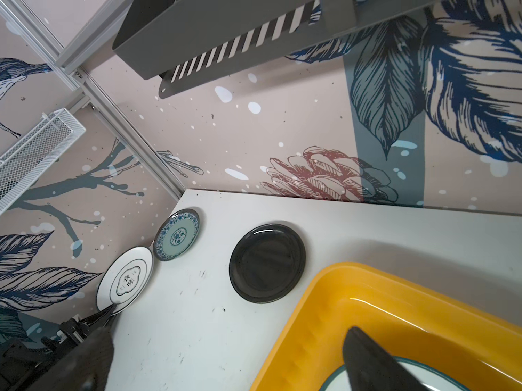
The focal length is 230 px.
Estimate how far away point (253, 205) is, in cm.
56.4
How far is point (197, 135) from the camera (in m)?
0.550
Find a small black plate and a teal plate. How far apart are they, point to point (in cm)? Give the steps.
Small black plate: pixel (267, 261), depth ≈ 44.6 cm
Teal plate: pixel (179, 229), depth ≈ 64.3 cm
Offset in the image plane ≈ 21.2 cm
Depth offset = 64.3 − 44.6 = 19.7 cm
Distance = √(offset in the image plane² + depth offset²) = √(21.2² + 19.7²) = 28.9 cm
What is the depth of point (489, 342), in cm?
23.3
